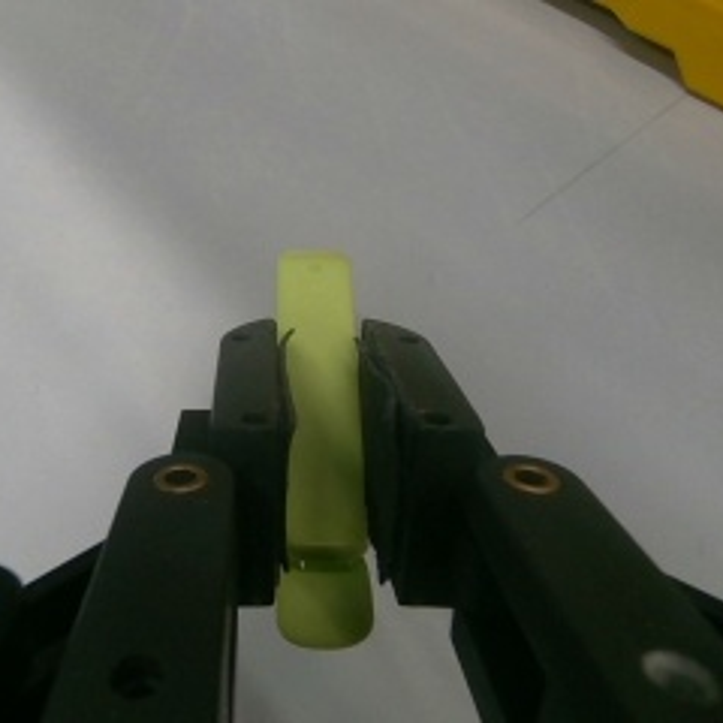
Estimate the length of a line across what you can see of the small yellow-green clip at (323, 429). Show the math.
True span ≈ 6.3 cm
Opposite edges: (323, 254), (323, 649)
Apparent span = 649 − 254 = 395 px
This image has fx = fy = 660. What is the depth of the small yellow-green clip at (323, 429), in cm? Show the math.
Depth = focal length × true span ÷ apparent span = 660 × 6.3 ÷ 395 = 10.5 cm
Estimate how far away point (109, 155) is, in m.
0.187
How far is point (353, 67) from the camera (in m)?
0.203
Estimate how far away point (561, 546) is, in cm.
6.2
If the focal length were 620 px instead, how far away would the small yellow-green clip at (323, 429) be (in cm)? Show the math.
Depth = focal length × true span ÷ apparent span = 620 × 6.3 ÷ 395 = 9.9 cm
